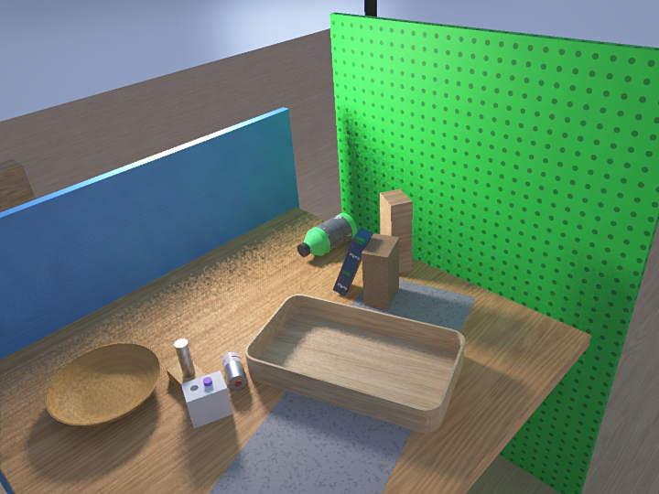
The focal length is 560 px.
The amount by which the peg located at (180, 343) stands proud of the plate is 68 millimetres.
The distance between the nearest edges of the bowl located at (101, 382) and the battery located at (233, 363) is 99 millimetres.
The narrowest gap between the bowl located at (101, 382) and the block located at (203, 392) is 51 millimetres.
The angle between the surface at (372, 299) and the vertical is 0 deg.
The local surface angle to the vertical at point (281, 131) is 0 deg.
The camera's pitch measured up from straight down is 58 deg.
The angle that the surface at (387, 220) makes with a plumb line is 0 deg.
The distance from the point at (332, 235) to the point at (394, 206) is 194 millimetres.
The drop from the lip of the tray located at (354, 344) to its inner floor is 45 millimetres.
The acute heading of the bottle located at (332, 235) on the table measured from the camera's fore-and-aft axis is 48 deg.
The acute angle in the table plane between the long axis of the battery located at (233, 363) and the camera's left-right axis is 71 deg.
